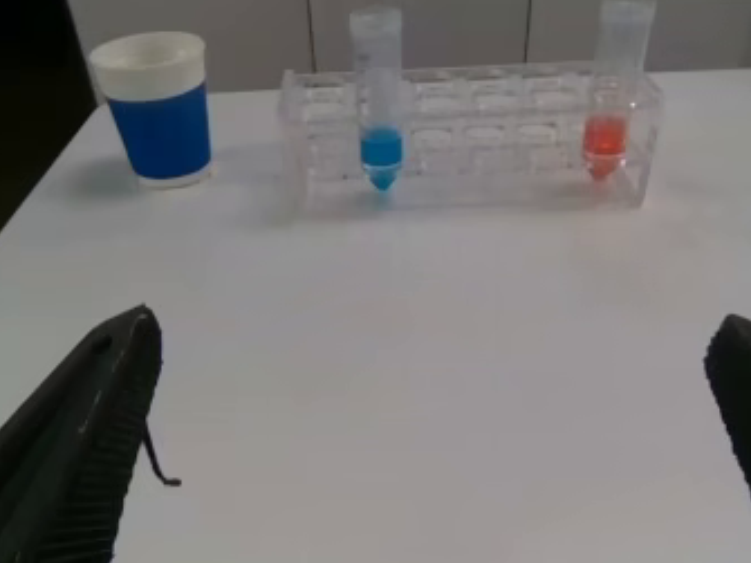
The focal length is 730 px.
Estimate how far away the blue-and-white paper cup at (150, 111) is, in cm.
51.1
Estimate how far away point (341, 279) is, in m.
0.433
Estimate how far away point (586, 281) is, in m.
0.421
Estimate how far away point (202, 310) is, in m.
0.417
